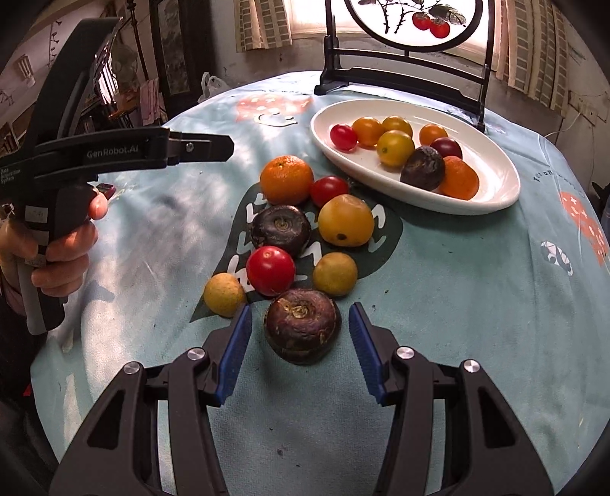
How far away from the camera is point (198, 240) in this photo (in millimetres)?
185

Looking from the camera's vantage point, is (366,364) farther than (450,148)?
No

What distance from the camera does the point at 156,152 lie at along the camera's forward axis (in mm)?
84

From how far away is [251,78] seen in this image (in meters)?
1.182

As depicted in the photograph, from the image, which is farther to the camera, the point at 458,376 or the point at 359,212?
the point at 359,212

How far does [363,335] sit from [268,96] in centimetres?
47.5

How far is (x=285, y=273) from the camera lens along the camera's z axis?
135 millimetres

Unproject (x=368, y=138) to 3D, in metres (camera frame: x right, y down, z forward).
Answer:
(0.073, -0.121, 0.230)

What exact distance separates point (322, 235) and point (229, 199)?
0.108m

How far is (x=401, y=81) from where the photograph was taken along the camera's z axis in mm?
369

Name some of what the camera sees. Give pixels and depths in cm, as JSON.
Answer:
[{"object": "table", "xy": [476, 305], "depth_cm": 12.5}, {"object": "dark purple fruit", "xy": [302, 331], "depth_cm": 11.0}, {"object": "white plate", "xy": [492, 168], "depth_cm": 20.8}]

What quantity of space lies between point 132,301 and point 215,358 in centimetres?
12.9

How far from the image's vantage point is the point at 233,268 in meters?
0.166

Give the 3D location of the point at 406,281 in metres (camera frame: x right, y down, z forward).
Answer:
(0.070, 0.022, 0.145)

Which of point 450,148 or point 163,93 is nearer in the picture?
point 450,148

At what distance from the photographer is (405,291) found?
14.1 centimetres

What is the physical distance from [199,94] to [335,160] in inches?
61.25

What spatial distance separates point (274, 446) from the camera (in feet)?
0.294
